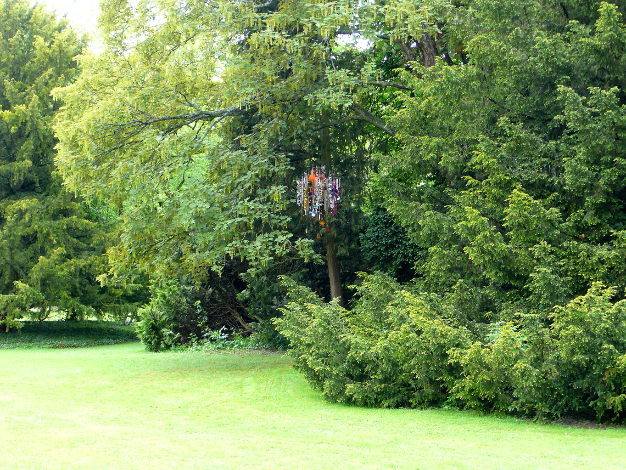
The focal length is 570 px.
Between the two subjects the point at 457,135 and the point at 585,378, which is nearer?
the point at 585,378

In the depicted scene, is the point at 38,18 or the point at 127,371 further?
the point at 38,18

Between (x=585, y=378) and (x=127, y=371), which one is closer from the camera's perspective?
(x=585, y=378)

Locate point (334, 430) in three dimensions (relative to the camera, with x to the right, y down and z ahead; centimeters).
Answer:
(26, 229, 668)

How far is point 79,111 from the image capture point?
13.0 meters

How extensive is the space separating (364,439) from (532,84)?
21.6 ft

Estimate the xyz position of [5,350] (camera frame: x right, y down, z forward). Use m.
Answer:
(-10.17, 3.82, 18.67)

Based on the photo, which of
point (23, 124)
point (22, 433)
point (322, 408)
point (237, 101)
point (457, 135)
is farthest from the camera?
point (23, 124)

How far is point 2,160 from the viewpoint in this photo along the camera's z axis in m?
21.3

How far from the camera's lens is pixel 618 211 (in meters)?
8.62

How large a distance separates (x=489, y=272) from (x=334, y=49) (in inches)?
238

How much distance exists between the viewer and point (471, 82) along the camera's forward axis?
32.2ft

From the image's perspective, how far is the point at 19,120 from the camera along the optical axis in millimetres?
20924

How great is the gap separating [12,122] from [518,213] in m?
19.4

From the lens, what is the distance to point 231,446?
19.3 ft

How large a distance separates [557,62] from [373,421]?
20.1 ft

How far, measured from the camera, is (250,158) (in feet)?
37.5

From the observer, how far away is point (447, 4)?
1061cm

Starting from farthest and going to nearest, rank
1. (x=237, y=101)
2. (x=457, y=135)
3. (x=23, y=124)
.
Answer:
(x=23, y=124)
(x=237, y=101)
(x=457, y=135)

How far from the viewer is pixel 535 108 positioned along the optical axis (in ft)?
30.7

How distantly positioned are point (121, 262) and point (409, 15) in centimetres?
777

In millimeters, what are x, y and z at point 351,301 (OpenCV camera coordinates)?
(915, 1592, 13613)

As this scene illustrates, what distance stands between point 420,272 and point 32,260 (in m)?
15.5
